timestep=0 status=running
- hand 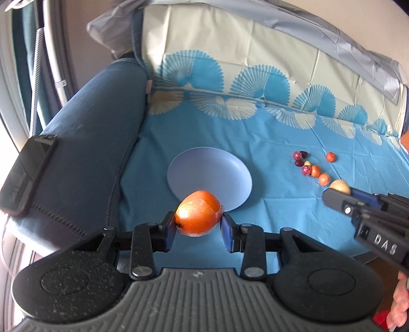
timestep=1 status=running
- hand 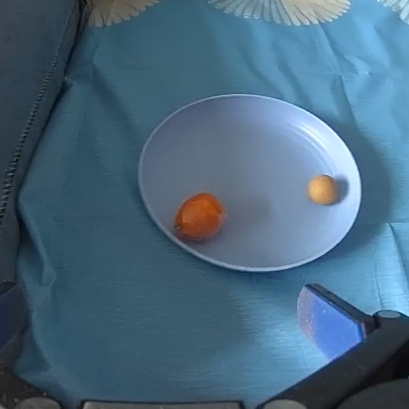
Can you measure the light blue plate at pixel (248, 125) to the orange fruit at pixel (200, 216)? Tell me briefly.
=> About 135 millimeters, straight-line.
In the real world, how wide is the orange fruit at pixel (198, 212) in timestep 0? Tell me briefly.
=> Around 38 millimeters, I'd say.
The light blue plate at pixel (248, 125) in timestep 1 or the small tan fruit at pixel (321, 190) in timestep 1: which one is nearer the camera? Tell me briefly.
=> The small tan fruit, I think.
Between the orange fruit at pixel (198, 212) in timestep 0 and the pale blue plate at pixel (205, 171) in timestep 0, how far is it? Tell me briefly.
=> I get 345 millimeters.
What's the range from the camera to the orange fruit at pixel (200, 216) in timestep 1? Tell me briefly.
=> That's 332 millimeters.
